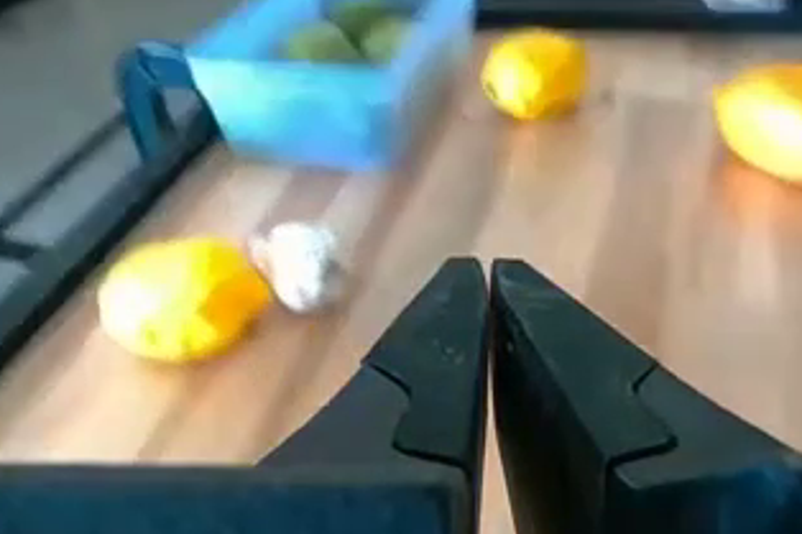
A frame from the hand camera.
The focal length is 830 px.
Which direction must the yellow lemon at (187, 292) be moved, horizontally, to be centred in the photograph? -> Right
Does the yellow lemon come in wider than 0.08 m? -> No
